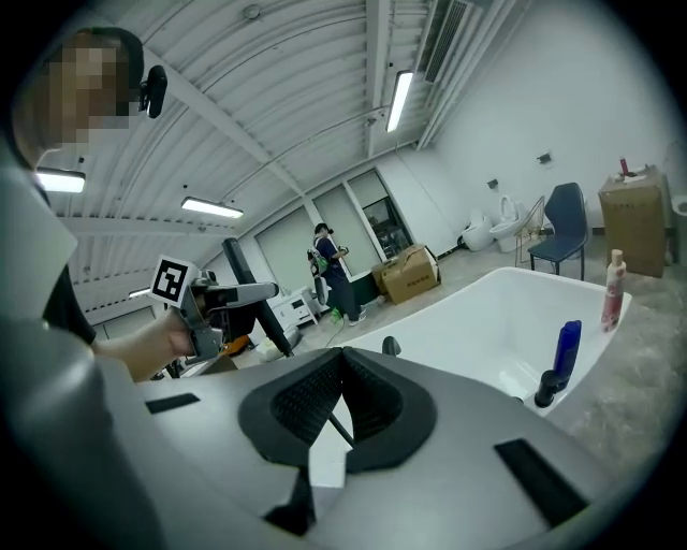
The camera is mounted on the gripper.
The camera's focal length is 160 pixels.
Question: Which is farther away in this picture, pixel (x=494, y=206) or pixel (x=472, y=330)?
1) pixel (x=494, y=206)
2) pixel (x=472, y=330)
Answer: 1

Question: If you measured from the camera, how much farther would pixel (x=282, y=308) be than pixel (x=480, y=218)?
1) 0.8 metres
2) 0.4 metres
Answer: 1

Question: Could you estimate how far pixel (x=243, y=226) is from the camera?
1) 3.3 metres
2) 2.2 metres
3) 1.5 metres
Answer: 1

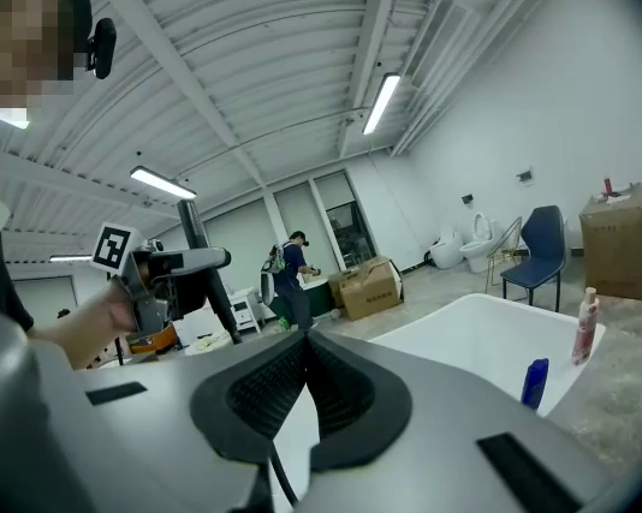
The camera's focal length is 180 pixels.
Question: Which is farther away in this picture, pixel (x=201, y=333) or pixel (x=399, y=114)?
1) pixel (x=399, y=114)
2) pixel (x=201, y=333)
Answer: 2

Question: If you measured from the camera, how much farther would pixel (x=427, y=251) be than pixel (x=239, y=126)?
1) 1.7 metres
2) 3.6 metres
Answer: 1

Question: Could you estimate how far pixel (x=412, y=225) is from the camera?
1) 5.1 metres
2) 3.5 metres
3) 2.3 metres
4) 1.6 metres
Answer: 2

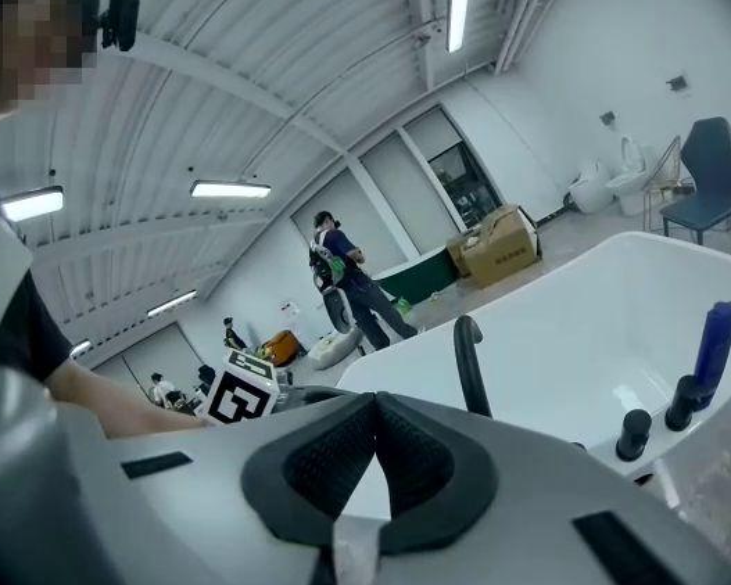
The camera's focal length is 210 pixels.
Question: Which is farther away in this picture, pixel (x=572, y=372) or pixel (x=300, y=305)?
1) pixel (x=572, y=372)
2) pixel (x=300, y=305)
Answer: 2

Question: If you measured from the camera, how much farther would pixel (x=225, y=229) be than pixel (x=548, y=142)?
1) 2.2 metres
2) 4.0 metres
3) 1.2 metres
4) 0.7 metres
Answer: 3

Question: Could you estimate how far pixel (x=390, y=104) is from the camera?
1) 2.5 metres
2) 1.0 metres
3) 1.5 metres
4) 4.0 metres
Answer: 1

